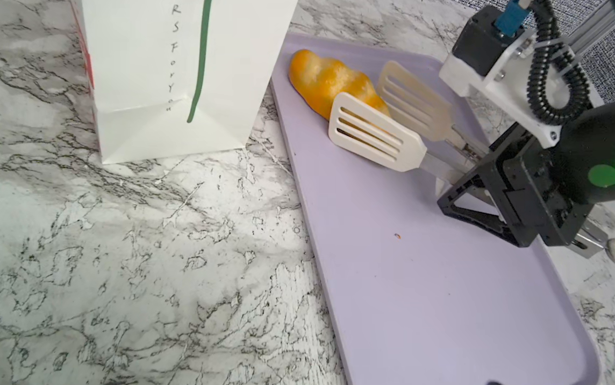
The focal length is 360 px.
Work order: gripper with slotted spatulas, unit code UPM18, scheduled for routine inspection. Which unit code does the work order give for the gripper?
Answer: The work order gives the unit code UPM18.
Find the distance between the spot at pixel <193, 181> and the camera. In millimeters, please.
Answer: 277
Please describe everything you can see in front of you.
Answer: A lilac tray lies on a white surface with dark marble-like veining, and a white paper bag with a green line and some lettering stands to its left. At the far end of the tray, two slotted cream-coloured spatulas attached to a gripper are beside a golden-brown item that looks like bread. Black and white mechanical parts and a coiled black cable are visible at the upper right.
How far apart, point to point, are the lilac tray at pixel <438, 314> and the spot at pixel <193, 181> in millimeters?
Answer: 226
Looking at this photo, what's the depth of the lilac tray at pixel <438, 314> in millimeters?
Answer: 308
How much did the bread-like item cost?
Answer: I can't tell its price from the photo.
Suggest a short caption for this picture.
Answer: Spatula gripper beside a bread-like item on a tray
